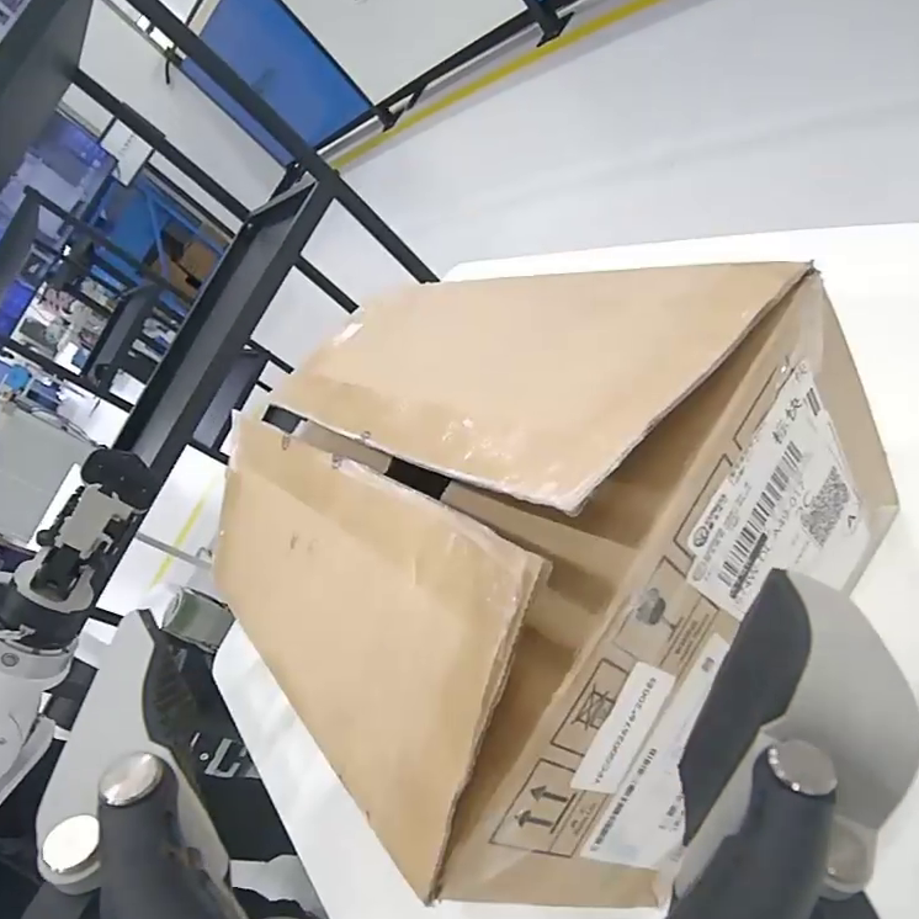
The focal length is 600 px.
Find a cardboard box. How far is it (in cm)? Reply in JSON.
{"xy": [502, 658], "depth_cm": 17.8}
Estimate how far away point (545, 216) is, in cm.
188.2
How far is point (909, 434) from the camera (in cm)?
30.2
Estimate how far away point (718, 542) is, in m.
0.206
